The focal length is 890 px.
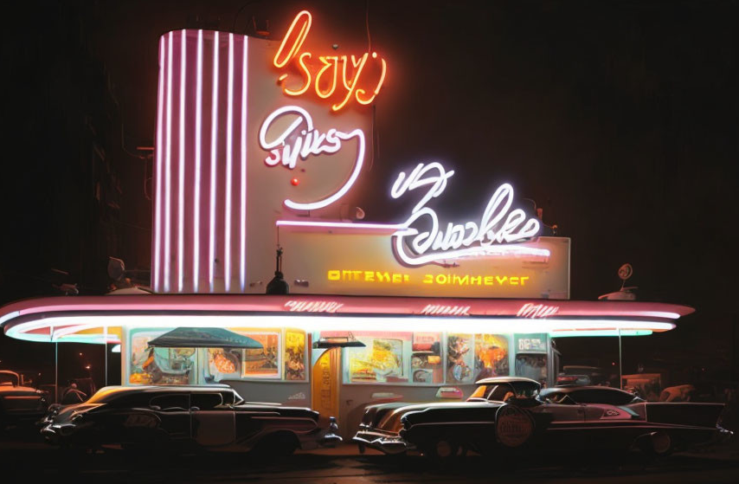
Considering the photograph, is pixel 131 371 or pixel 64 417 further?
pixel 131 371

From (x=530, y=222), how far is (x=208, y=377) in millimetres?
9013

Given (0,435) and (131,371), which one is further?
(0,435)

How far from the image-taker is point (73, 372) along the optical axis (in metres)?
62.7

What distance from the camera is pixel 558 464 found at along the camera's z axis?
16583 millimetres

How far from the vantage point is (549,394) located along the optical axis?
16.5 meters

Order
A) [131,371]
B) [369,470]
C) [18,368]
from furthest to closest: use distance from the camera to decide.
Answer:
[18,368], [131,371], [369,470]

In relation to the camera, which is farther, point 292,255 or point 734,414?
point 734,414

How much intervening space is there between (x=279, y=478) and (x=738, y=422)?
2032 cm

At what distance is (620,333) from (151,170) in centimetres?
1387

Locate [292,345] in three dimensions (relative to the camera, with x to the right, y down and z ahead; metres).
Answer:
(-1.89, 2.53, 21.61)

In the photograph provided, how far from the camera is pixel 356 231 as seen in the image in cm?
2233

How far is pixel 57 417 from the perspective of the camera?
1635 cm

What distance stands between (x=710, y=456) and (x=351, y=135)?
11.7 meters

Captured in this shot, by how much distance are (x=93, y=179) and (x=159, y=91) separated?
37.1 metres

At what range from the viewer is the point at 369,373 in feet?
72.5

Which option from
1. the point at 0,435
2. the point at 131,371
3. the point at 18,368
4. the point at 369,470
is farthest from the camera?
the point at 18,368

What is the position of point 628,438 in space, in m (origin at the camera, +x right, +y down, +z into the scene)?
(4.82, 3.65, 16.44)

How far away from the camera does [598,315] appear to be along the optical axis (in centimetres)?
2124

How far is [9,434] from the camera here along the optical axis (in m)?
26.6

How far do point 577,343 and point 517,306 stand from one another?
53407mm

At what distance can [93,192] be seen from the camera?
57.5 metres

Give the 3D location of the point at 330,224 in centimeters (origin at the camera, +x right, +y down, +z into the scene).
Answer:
(-98, -43, 2214)
